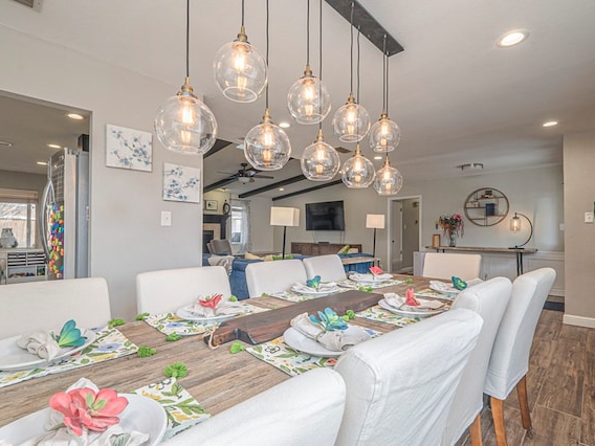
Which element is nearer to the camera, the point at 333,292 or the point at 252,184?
the point at 333,292

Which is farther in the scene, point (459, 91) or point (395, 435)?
point (459, 91)

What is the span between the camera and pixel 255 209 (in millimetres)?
10832

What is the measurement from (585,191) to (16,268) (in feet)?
27.9

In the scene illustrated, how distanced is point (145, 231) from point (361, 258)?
11.7 ft

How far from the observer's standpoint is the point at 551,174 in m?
5.52

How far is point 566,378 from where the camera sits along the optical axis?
233 cm

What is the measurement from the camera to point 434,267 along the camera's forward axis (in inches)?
110

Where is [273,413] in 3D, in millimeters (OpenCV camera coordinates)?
(-30, 240, 394)

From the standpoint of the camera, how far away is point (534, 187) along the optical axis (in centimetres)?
571

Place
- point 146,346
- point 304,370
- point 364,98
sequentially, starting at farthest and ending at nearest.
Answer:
point 364,98 → point 146,346 → point 304,370

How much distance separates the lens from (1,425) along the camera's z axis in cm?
65

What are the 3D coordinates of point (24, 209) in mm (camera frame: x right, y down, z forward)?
(-5342, -258, 6254)

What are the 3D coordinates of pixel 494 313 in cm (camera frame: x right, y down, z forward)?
(71, 33, 109)

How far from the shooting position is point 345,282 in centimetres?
229

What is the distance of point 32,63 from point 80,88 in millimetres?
268

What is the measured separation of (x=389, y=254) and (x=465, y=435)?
6.40 meters

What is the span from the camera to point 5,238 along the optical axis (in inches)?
231

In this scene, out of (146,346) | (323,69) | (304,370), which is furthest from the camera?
(323,69)

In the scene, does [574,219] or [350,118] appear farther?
[574,219]

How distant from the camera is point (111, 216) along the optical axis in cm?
241

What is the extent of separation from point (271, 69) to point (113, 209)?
1.64 m

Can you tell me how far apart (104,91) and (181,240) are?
1.29 meters
